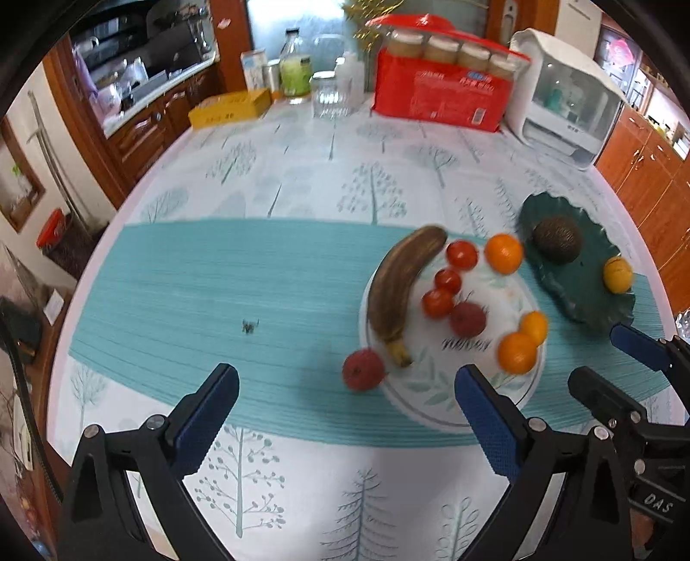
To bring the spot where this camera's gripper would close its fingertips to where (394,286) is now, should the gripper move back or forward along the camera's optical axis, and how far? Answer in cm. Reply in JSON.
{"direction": "forward", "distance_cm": 8.8}

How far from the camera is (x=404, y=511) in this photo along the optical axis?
154mm

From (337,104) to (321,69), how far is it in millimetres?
168

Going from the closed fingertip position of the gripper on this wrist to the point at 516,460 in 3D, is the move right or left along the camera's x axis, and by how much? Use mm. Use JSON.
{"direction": "right", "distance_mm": 51}

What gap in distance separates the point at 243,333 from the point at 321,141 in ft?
1.102

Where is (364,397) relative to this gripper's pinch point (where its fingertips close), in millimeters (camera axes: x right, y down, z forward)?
(18, 51, 73)

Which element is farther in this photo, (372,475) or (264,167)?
(264,167)

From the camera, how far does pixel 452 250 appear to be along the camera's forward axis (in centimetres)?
24.8

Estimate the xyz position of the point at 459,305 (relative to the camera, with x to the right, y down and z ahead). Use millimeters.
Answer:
(102, 12, 218)

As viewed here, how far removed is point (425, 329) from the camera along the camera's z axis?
0.231m

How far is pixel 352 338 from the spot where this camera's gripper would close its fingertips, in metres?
0.099

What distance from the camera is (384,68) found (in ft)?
1.137

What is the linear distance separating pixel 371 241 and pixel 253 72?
578mm

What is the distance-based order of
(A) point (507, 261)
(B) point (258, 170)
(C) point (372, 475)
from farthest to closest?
(B) point (258, 170)
(A) point (507, 261)
(C) point (372, 475)

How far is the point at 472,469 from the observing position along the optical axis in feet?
0.548

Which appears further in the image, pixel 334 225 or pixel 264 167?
pixel 264 167

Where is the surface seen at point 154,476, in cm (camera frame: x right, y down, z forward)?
(-4.8, 4.6, 4.2)

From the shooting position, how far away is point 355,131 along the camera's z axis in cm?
41.0

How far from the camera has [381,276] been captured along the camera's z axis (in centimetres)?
22.3

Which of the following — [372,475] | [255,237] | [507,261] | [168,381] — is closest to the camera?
[372,475]

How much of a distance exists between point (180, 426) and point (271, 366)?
0.154 meters

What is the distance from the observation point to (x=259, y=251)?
27.8cm

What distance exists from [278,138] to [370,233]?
0.281 m

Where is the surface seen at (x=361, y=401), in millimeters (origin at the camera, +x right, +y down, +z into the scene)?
(14, 89, 202)

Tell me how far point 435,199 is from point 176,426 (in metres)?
0.349

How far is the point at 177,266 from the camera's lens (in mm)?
271

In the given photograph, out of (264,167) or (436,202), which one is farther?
(264,167)
